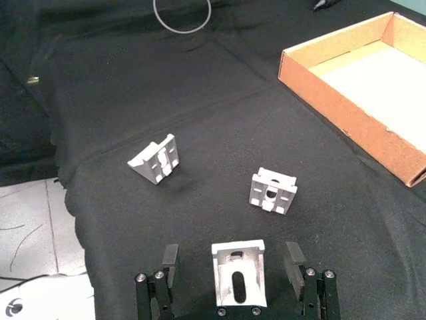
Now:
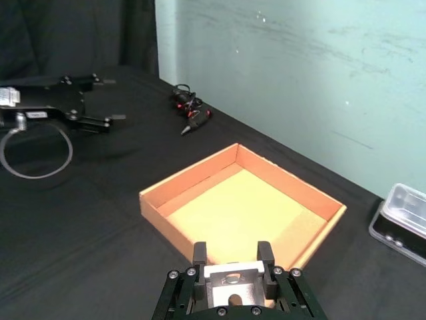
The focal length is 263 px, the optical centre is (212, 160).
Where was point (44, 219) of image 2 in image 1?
[188, 74]
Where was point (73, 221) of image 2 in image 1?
[213, 78]
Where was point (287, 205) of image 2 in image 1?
out of view
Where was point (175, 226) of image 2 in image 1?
[325, 81]
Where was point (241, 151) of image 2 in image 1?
[396, 22]
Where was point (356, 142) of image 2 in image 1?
out of view
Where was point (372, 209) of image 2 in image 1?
out of view
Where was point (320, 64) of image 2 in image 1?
out of view
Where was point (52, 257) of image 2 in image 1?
[200, 103]
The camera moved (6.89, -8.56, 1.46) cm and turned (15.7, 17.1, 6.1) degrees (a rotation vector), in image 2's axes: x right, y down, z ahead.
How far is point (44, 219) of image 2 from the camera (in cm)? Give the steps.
Same point in image 1: (188, 74)
Lens distortion: small
Without the rotation = (188, 74) rotated by (-15.7, -17.1, -6.1) degrees = (101, 153)
Disparity in y = 153 - 219 = -66 px
Pixels from centre = 153 - 160 = -7 px
Depth = (focal length * move down - pixels from centre * move ahead) / disparity = (263 * (-8.56) - (-7) * 1.46) / (-66) = (-2251.28 - (-10.22)) / (-66) = -2241.06 / (-66) = 34.0 cm
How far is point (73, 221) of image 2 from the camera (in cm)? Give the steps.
Same point in image 1: (213, 78)
Lens distortion: small
Without the rotation = (213, 78) rotated by (-15.7, -17.1, -6.1) degrees = (129, 156)
Disparity in y = 156 - 221 = -65 px
Pixels from centre = 156 - 160 = -4 px
Depth = (focal length * move down - pixels from centre * move ahead) / disparity = (263 * (-8.56) - (-4) * 1.46) / (-65) = (-2251.28 - (-5.84)) / (-65) = -2245.44 / (-65) = 34.5 cm
